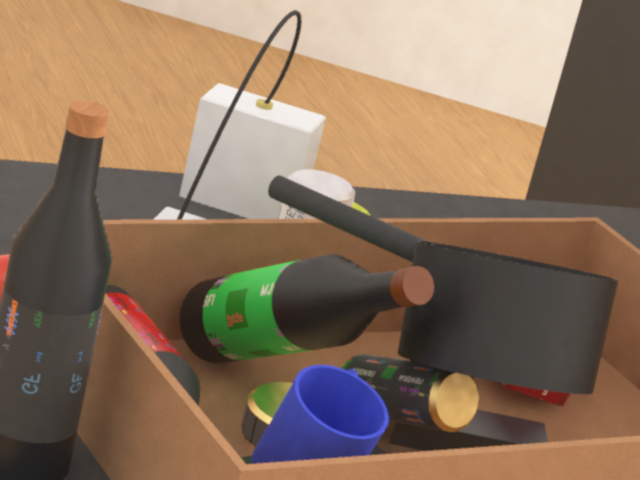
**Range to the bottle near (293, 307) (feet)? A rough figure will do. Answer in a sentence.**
It's roughly 6 ft from the lens.

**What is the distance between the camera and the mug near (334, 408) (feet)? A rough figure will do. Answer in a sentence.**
It's roughly 5 ft from the lens.

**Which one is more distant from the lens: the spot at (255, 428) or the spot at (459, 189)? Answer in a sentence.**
My answer is the spot at (459, 189).

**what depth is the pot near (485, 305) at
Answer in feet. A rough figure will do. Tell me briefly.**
About 5 ft from the camera.

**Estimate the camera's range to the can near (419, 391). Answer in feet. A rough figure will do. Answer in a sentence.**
I'd estimate 6 ft.

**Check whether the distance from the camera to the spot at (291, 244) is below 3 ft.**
No.

